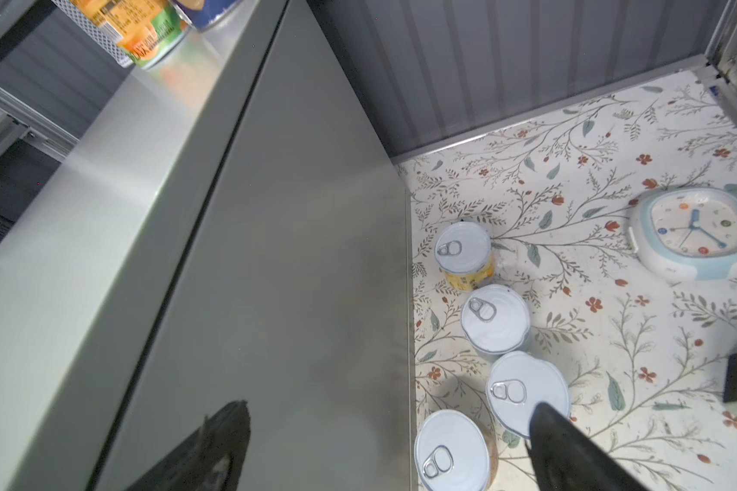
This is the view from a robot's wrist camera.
<question>Distance between end-effector fingertips and the pale blue clock (millimetres)? Roughly is fine.</question>
<answer>403 millimeters</answer>
